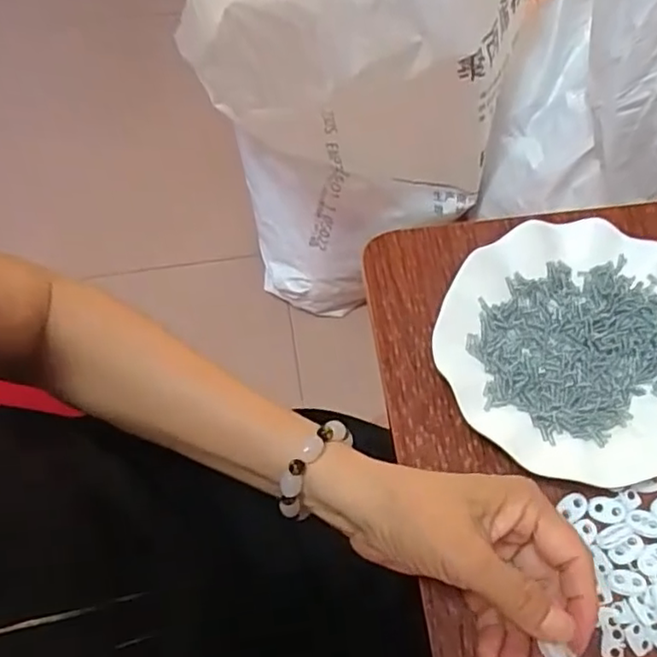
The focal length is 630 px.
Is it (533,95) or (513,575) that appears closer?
(513,575)

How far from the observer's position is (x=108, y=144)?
174.1 centimetres

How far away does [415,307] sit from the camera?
432 millimetres

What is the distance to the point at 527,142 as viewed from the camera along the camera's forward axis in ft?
2.726

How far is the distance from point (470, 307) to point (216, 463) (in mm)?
190

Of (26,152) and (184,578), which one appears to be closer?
(184,578)

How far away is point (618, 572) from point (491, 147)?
65.6 cm

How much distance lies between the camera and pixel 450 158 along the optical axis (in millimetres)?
824

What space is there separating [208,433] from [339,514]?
0.084 meters

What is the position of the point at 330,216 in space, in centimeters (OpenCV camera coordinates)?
(1.0, -14.6, 91.2)

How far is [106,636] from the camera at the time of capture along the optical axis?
39.8cm

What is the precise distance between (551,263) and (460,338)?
0.091m

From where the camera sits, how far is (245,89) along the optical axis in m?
0.621

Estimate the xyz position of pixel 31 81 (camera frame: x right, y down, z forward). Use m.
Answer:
(-0.659, -0.539, 1.660)

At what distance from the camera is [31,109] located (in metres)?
1.716

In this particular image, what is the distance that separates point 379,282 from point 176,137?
1.396 m

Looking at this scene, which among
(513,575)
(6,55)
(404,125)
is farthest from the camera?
(6,55)

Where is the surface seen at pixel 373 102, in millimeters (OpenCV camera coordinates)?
(57, -245, 761)

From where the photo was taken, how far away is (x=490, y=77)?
730 millimetres

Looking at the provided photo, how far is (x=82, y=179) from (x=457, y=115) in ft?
4.266

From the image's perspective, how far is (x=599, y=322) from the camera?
0.408 metres

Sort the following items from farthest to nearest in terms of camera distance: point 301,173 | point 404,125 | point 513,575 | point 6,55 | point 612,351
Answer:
point 6,55 > point 301,173 > point 404,125 > point 612,351 > point 513,575

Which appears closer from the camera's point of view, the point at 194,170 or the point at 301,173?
the point at 301,173
